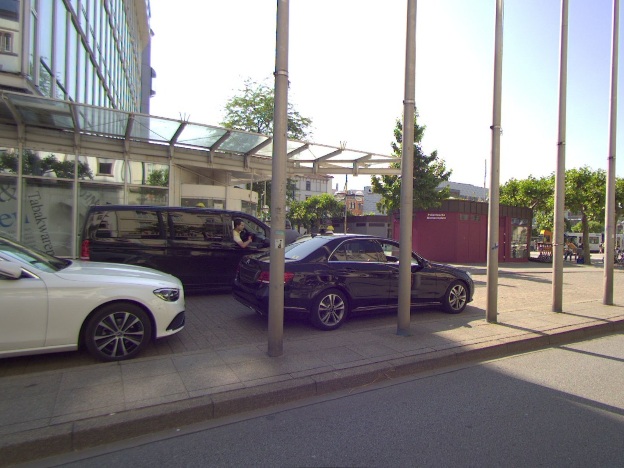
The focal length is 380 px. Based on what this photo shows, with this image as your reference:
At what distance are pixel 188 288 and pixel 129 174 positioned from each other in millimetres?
5480

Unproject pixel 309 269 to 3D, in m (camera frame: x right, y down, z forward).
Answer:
(-0.03, 0.51, 5.67)

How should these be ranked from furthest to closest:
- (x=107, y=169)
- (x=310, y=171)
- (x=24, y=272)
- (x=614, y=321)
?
(x=310, y=171) > (x=107, y=169) > (x=614, y=321) > (x=24, y=272)

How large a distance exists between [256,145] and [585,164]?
20.9 meters

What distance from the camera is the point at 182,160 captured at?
13.3 meters

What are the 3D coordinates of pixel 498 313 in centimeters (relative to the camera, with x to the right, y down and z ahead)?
(334, 137, 672)

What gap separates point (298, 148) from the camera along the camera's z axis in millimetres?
13514

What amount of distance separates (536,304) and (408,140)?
4.71 m

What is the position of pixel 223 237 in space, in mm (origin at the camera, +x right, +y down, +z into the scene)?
(-1857, 65, 8195)

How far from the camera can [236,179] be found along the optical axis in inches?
685

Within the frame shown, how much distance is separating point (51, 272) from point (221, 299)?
3703 mm

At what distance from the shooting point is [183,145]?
1331 cm

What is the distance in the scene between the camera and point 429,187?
1840 centimetres

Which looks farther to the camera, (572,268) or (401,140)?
(572,268)

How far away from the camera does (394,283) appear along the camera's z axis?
5502 mm

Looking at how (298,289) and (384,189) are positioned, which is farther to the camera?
(384,189)

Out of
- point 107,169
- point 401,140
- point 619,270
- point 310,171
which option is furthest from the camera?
point 619,270

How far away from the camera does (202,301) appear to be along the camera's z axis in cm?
754

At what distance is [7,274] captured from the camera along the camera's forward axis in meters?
4.06

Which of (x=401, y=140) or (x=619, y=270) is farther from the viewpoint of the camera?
(x=619, y=270)

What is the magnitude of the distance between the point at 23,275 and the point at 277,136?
9.68 ft

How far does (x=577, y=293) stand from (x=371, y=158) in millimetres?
8182

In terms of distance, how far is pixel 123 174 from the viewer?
12.4 metres
